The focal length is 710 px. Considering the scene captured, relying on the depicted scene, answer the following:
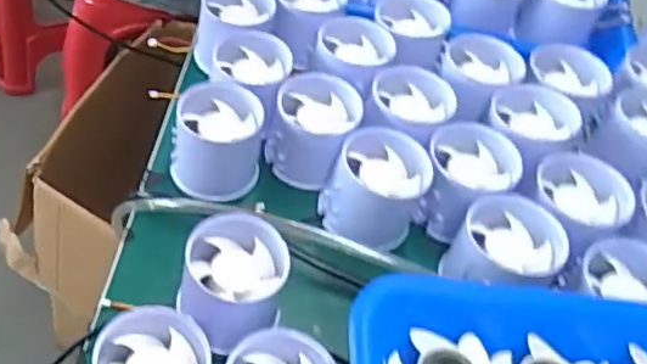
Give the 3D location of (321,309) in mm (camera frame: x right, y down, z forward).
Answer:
(-4, 73, 422)

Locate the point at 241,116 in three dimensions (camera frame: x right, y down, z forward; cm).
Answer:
(-5.3, -4.1, 43.7)

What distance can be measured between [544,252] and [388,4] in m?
0.211

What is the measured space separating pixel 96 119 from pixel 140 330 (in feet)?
1.885

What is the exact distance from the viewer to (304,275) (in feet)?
1.378

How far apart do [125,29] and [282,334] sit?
0.873 m

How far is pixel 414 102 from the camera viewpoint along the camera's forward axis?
0.470 meters

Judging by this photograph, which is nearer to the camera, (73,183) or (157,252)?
(157,252)

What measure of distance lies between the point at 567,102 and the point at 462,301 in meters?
0.205

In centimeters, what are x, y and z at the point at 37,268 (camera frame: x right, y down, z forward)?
(-37.9, 11.4, 89.6)

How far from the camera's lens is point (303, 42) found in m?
0.502

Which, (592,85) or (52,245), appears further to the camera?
(52,245)

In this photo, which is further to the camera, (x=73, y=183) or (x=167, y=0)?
(x=167, y=0)

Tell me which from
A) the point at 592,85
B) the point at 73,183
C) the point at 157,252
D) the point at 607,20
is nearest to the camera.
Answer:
the point at 157,252

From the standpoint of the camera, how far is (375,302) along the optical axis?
0.309 m

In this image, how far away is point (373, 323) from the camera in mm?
308

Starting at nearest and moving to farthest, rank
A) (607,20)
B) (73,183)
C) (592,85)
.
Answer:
(592,85)
(607,20)
(73,183)

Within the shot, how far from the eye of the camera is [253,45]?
1.546 feet

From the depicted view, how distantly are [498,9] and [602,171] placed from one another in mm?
183

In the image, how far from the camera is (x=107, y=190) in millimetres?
782

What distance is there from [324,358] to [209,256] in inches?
3.34

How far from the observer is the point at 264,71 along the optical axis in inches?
18.74

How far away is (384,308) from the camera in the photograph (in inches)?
12.23
